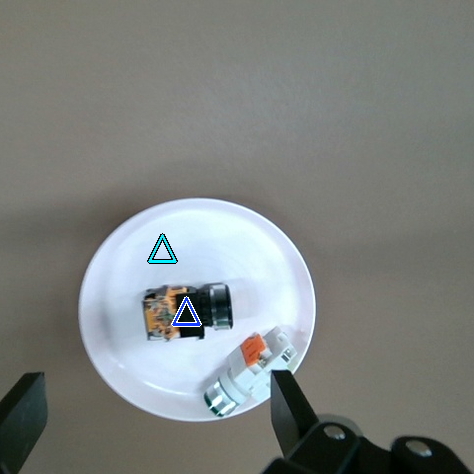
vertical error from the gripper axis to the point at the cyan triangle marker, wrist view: 3.5 cm up
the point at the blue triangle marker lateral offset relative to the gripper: 1.4 cm right
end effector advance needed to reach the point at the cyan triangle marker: 14.7 cm
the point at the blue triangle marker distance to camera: 28.8 cm
